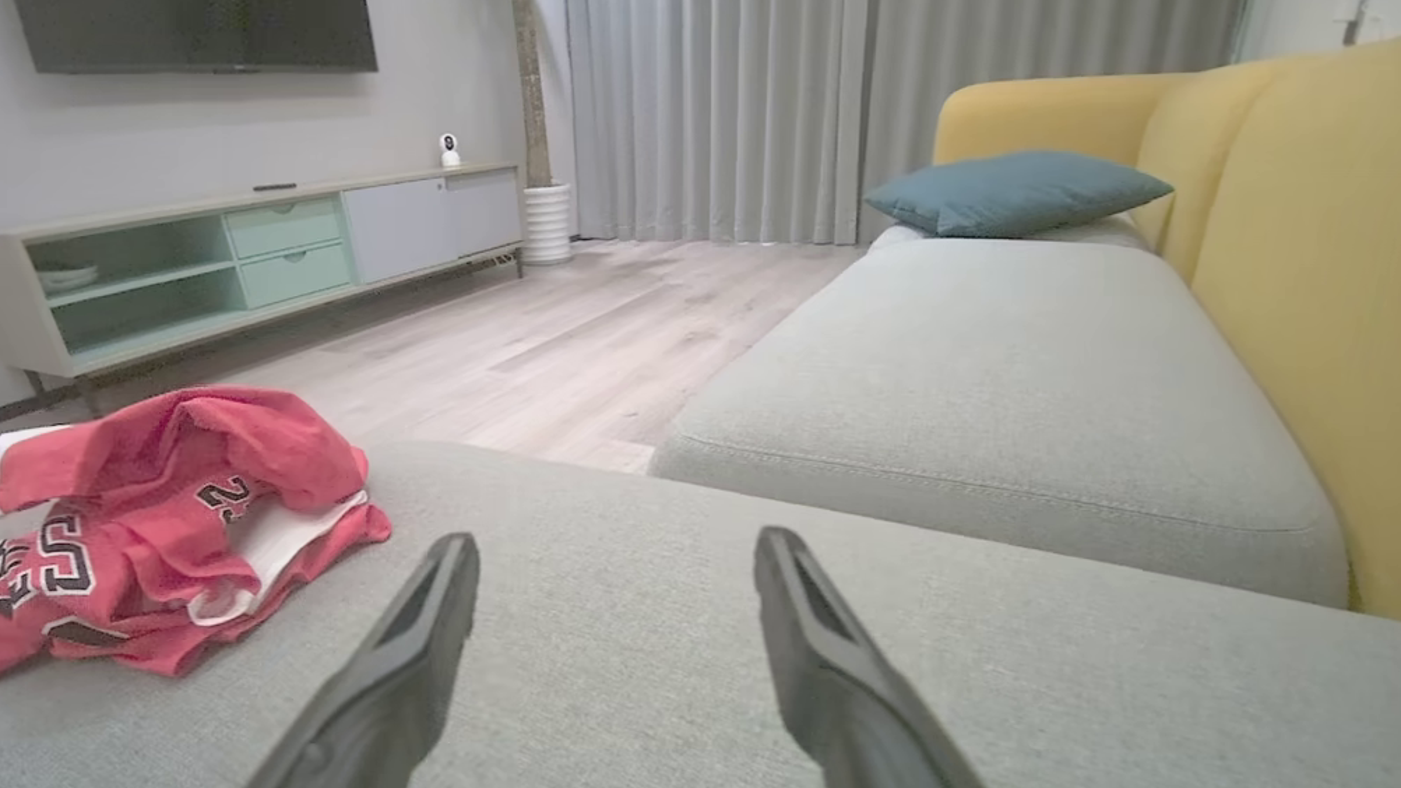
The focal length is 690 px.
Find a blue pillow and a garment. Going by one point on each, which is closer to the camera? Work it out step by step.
Blue pillow: at (1031, 192), depth ≈ 141.5 cm
Garment: at (206, 485), depth ≈ 39.6 cm
Depths: 39.6 < 141.5
Answer: garment
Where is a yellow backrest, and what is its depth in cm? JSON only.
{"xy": [1348, 268], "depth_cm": 60.5}
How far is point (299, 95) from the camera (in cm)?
251.6
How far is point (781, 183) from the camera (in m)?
3.575
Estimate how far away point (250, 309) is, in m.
2.173
